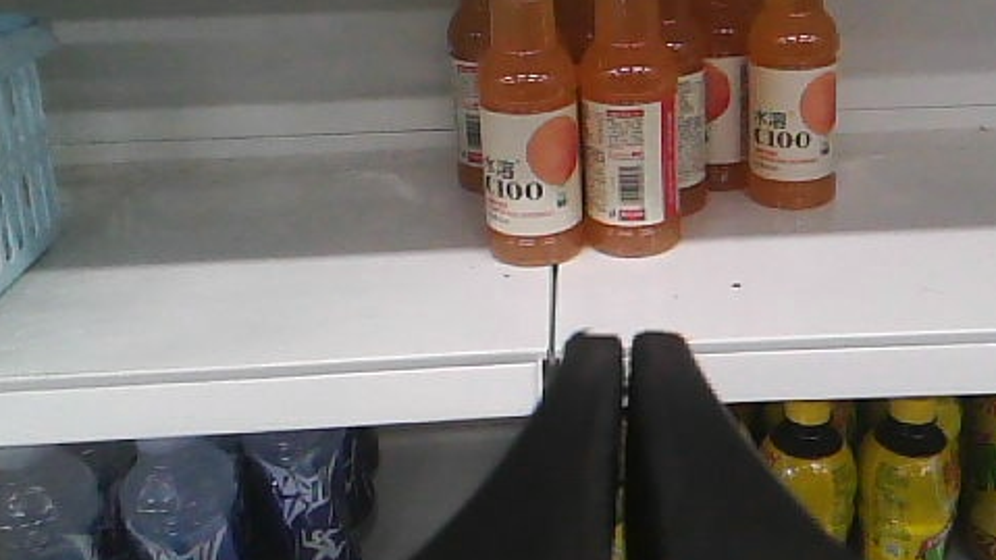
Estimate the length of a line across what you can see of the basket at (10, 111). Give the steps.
Physical span ~ 17.3 cm
Endpoints: (10, 15), (10, 284)
Span in the image = 284 - 15 = 269 px
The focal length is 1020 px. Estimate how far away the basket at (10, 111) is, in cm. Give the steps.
Depth = focal length * physical span / span in the image = 1020 * 17.3 / 269 = 65.6 cm
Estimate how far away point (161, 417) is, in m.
0.551
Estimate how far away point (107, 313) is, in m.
0.618
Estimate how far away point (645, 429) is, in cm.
9.3
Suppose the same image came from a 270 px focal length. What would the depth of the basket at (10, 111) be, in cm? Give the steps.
Depth = focal length * physical span / span in the image = 270 * 17.3 / 269 = 17.4 cm
